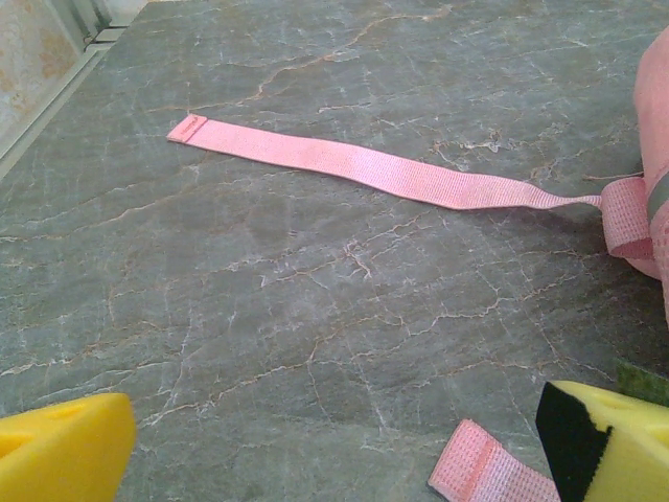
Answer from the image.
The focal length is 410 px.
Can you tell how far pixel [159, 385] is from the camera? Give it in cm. Around 16.6 cm.
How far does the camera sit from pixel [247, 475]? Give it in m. Around 0.143 m.
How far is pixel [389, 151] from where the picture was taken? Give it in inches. 9.4 in or so.
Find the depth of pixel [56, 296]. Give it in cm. It's roughly 19.6 cm from the lens.
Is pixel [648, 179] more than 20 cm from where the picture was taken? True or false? false
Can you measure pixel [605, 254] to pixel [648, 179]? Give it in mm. 54 mm or so.
